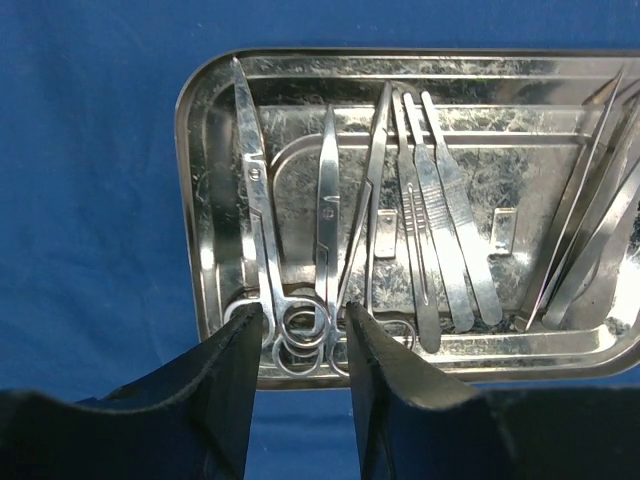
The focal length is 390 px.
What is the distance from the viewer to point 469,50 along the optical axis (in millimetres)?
166

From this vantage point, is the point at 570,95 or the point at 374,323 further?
the point at 570,95

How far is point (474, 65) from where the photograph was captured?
0.553 feet

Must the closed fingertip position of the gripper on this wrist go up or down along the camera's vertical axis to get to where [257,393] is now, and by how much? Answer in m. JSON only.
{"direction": "down", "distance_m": 0.058}

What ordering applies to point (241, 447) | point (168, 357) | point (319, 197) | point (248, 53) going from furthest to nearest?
1. point (168, 357)
2. point (319, 197)
3. point (248, 53)
4. point (241, 447)

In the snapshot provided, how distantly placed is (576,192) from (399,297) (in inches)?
3.97

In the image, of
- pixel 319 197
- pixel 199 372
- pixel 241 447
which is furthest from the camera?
pixel 319 197

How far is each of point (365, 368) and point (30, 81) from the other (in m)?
0.179

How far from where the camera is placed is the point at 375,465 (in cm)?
7.6

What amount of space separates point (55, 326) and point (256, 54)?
0.545 feet

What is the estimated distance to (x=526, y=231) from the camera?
0.194m

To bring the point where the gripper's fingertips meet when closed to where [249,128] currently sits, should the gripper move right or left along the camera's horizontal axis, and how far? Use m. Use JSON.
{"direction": "left", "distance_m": 0.026}

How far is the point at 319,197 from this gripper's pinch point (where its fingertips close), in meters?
0.058

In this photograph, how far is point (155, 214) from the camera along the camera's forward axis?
18.2 centimetres

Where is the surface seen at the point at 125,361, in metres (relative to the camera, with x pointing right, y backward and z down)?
(-0.106, -0.204, 0.062)

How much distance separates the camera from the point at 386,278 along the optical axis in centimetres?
19.8

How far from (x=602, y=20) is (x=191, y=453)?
219 millimetres

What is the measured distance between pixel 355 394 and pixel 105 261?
0.142 m

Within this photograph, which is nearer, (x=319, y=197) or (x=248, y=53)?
(x=248, y=53)

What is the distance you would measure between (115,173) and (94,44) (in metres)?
0.053

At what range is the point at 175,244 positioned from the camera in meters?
0.187

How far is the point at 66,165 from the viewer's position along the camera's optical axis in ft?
0.566

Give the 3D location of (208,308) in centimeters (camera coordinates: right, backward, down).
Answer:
(-5.9, -19.6, 3.3)

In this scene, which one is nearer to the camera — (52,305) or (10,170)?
(10,170)

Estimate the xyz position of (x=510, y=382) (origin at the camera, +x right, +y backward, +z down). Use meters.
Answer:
(0.105, -0.220, 0.079)

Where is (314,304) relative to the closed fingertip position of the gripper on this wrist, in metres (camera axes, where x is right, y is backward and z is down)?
(0.002, -0.050, 0.007)

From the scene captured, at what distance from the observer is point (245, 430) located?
0.110m
